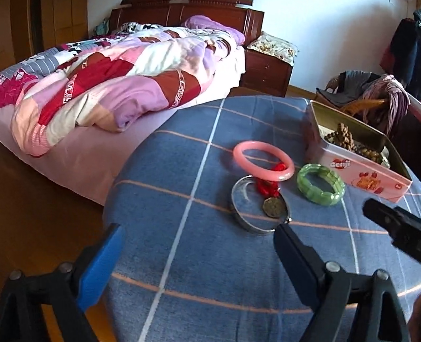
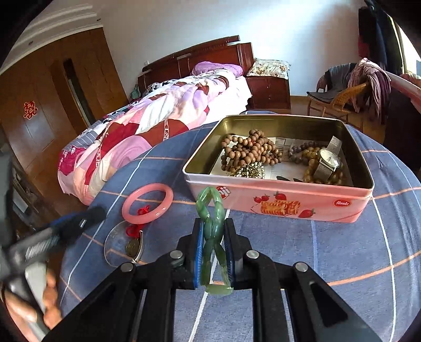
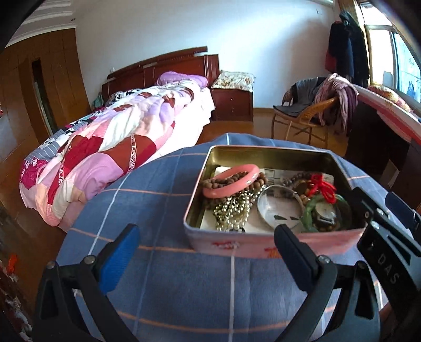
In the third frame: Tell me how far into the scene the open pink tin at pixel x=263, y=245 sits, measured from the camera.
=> About 13 cm.
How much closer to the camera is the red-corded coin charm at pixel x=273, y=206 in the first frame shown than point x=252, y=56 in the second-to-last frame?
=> 131 cm.
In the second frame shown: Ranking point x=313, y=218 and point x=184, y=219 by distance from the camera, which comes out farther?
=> Point x=184, y=219.
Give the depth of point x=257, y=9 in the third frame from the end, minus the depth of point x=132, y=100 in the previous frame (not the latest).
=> -87 cm.
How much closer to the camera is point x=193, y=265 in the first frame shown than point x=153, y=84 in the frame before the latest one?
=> 173 cm.
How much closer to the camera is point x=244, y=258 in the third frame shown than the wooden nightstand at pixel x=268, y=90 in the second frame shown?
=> 146 cm.
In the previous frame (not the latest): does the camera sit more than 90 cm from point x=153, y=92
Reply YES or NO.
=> YES.
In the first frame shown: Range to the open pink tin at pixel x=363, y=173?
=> About 21 cm.
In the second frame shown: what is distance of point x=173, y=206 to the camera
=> About 19 cm.
